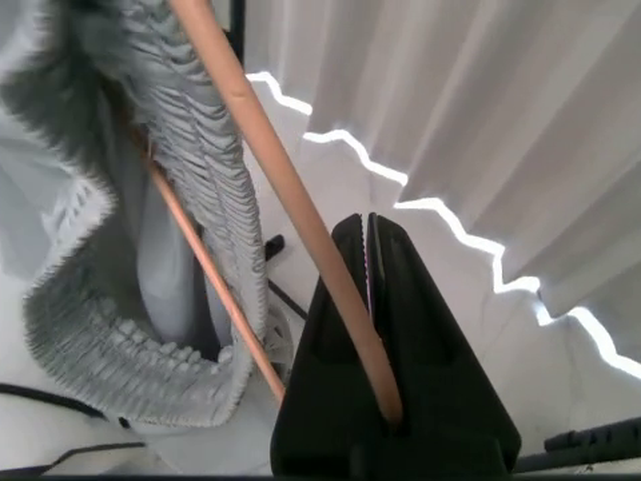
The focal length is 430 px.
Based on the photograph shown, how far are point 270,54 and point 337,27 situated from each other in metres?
0.381

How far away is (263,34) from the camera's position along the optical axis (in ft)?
4.853

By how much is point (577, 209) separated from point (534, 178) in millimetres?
130

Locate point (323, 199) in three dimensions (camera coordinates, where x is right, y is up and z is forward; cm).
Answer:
(1.0, 13.1, 140.0)

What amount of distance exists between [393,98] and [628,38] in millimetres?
602

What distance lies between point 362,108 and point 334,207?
332 millimetres

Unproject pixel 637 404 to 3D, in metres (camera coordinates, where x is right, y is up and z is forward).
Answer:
(0.903, -0.466, 1.197)

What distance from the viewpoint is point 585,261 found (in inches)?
45.43

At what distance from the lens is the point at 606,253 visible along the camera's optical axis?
43.31 inches

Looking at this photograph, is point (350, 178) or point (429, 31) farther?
point (350, 178)

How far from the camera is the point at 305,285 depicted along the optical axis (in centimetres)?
124.1

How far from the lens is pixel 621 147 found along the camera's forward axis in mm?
932

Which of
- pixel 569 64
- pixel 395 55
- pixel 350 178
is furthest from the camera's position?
pixel 350 178

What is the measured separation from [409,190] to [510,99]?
1.491 ft

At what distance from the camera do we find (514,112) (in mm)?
1052

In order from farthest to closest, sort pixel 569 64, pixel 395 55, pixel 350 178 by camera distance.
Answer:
pixel 350 178, pixel 395 55, pixel 569 64

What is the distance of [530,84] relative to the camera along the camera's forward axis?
3.228ft

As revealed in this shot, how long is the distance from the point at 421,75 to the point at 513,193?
1.349 feet

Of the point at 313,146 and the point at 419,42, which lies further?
the point at 313,146

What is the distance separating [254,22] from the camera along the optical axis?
1.451 meters

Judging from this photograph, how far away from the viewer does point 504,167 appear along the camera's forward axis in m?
1.165

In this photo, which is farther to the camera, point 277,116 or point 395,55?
point 277,116

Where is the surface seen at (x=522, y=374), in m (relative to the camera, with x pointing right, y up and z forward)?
(0.564, -0.375, 1.188)
